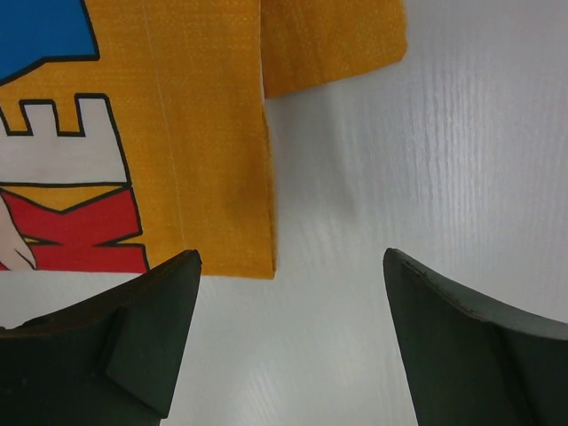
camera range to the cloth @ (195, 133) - 157 mm.
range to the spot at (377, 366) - 207 mm.
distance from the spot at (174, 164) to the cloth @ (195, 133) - 19 mm.
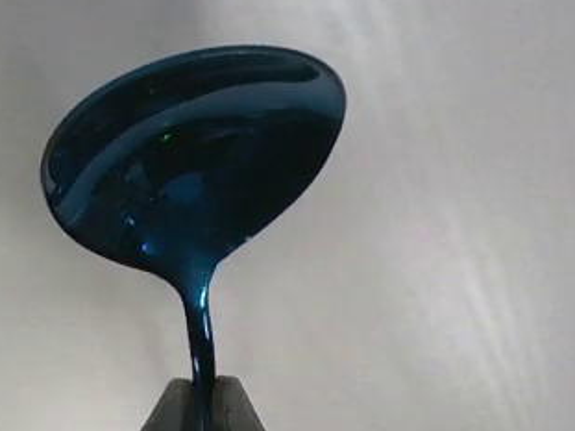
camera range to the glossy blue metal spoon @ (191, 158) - 117 mm.
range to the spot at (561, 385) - 224 mm.
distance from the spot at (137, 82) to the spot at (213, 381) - 57 mm.
